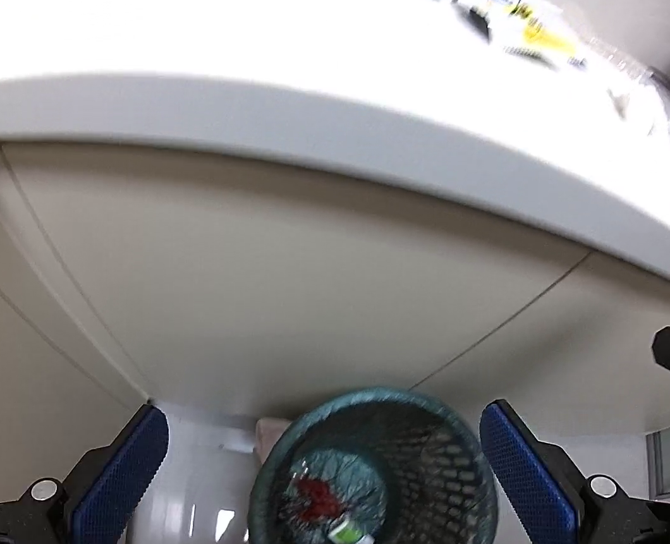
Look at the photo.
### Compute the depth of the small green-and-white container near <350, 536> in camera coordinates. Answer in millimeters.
About 502mm

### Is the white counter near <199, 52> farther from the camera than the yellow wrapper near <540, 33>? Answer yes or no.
No

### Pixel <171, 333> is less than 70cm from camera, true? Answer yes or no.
Yes

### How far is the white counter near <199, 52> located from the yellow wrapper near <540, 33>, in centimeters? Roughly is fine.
About 22cm

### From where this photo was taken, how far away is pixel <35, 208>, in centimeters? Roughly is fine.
About 21cm

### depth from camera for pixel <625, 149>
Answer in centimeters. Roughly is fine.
About 19cm

